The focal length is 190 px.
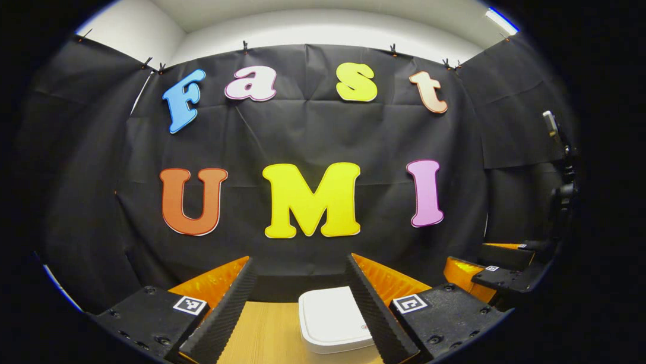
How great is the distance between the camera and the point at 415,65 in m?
0.787

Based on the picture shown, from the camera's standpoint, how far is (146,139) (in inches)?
22.95

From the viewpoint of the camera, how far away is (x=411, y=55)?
78.2cm

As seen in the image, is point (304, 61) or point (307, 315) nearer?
point (307, 315)

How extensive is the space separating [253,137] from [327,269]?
2.196 ft

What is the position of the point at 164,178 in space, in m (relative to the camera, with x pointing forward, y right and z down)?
(0.613, -0.684, -0.012)

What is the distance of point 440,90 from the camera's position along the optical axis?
31.53 inches

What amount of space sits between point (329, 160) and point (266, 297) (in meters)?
0.724

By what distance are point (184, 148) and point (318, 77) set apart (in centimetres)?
70.8

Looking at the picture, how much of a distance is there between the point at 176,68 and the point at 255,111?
0.658 metres

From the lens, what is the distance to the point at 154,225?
0.581 metres

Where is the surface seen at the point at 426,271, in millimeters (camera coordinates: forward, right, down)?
(783, 547, 524)

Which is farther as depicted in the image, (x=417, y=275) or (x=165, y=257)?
(x=417, y=275)

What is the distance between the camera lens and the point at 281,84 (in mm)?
744

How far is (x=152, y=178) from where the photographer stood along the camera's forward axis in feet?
1.954

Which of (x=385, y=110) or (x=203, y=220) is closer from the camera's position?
(x=203, y=220)

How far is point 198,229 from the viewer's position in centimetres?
63.5

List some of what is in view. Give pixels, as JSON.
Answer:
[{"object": "white bin", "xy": [334, 325]}, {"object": "wooden desktop", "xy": [270, 341]}]
